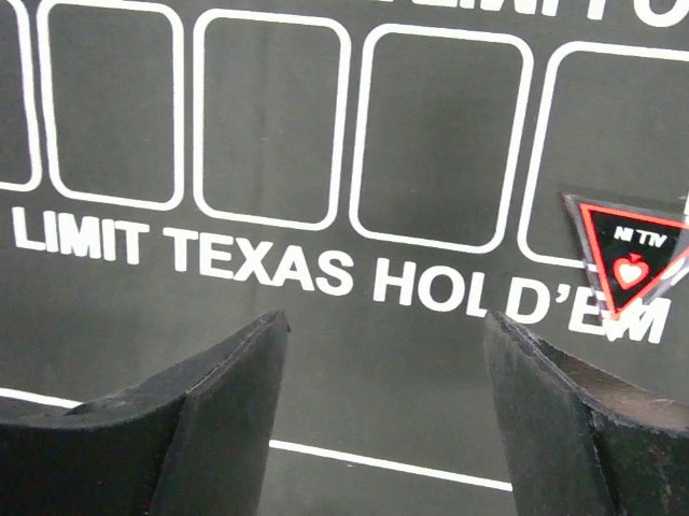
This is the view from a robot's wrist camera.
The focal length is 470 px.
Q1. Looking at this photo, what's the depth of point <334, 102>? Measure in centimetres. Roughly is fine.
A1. 21 centimetres

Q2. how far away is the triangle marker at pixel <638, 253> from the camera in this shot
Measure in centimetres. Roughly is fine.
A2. 20 centimetres

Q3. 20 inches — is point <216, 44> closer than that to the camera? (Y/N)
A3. Y

